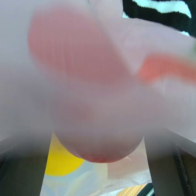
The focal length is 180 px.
Where is the round red apple located at <103, 153> left-right relative to the gripper fingers, and how far, in cm?
0.4 right
